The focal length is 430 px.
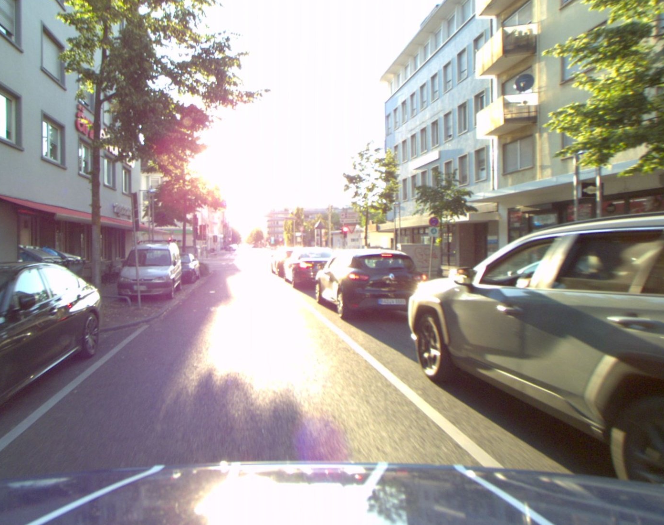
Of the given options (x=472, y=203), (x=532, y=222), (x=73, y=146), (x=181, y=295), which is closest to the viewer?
(x=181, y=295)

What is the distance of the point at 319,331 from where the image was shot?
335 inches

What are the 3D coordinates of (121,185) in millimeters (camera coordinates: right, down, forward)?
(-11733, -4250, 22072)

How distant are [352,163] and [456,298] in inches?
1063

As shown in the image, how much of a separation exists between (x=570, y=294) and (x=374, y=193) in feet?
92.4

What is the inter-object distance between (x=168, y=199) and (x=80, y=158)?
20.6 feet

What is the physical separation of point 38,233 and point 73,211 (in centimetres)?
247

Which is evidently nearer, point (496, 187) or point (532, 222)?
point (532, 222)

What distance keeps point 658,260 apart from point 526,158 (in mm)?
21097

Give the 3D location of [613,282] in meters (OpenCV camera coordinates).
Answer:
(1.64, 0.11, 3.10)

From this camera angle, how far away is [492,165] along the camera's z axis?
81.2 feet

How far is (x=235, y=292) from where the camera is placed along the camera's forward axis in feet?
49.7

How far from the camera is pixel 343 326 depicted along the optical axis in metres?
8.92

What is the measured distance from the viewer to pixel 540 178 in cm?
2134

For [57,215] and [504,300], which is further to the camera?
[57,215]

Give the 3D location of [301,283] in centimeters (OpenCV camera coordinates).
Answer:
(-120, 72, 1523)

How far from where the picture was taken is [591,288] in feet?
10.6

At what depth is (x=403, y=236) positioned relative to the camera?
3872cm

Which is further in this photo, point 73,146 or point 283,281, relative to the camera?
point 283,281

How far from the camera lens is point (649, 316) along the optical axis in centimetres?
279

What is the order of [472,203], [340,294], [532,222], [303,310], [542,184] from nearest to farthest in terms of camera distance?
[340,294] < [303,310] < [542,184] < [532,222] < [472,203]

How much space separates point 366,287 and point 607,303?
5697mm

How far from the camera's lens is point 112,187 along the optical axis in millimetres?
21080
